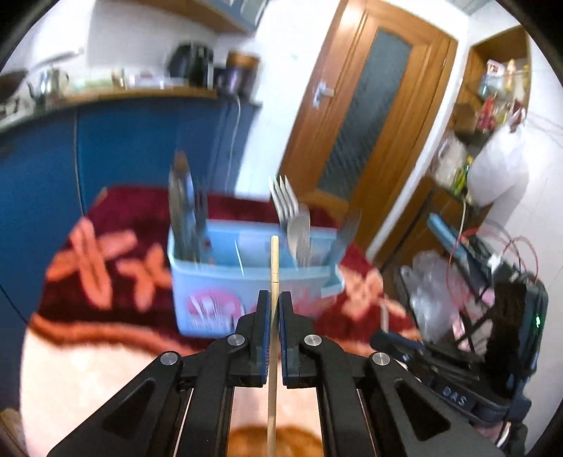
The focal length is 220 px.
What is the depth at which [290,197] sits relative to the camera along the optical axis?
9.29 inches

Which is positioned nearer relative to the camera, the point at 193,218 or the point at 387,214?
the point at 193,218

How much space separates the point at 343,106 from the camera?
1.107 meters

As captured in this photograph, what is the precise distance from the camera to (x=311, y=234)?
25.4cm

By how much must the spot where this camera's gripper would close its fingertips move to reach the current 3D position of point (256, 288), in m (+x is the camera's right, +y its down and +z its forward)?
(-0.017, 0.006, 0.053)

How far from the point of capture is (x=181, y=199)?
166 mm

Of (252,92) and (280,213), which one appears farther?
(252,92)

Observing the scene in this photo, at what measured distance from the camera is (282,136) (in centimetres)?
138.3

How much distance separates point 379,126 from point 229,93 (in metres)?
0.929

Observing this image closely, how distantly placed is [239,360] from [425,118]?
1.589m

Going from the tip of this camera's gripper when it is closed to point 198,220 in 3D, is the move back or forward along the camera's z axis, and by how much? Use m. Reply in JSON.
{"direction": "forward", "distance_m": 0.062}

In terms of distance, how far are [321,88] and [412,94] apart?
1.965 feet

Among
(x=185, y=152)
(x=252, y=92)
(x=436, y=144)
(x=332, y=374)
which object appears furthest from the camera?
(x=252, y=92)

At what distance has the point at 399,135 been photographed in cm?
111.8

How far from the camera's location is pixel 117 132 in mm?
463

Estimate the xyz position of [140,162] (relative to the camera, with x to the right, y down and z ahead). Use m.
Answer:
(-0.488, -0.280, 0.632)

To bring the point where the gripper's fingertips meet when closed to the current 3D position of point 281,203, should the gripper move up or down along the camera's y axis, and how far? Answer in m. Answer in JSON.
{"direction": "up", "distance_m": 0.075}

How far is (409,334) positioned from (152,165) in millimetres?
931

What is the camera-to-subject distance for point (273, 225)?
1.425 ft

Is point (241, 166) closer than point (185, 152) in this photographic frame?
No

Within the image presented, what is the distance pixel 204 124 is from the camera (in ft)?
2.903

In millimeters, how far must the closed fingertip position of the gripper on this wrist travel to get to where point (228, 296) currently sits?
68

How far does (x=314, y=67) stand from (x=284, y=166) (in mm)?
725

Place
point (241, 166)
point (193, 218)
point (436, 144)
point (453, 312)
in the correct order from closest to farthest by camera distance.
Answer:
point (193, 218) < point (453, 312) < point (436, 144) < point (241, 166)

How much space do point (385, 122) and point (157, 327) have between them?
148.1 centimetres

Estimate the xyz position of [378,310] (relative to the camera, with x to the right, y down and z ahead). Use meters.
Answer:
(0.169, 0.116, 0.321)

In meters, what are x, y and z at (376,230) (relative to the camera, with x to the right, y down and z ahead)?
(0.742, -0.079, 1.499)
